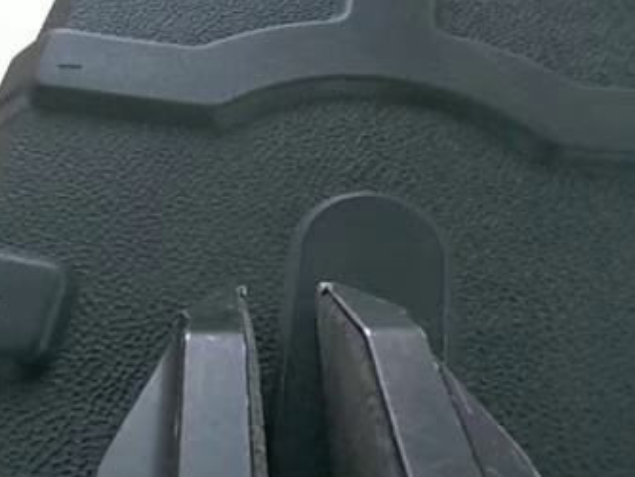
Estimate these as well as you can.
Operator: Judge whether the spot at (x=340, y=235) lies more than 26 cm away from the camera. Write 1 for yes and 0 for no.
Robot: 0
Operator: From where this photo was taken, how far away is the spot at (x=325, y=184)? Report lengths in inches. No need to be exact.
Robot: 4 in
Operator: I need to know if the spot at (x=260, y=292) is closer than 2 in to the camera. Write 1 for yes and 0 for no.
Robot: 0
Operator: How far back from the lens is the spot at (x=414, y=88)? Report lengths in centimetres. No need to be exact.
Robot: 12 cm
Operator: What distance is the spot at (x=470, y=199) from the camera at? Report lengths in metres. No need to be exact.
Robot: 0.11 m
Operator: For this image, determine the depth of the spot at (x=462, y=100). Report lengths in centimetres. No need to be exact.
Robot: 12 cm
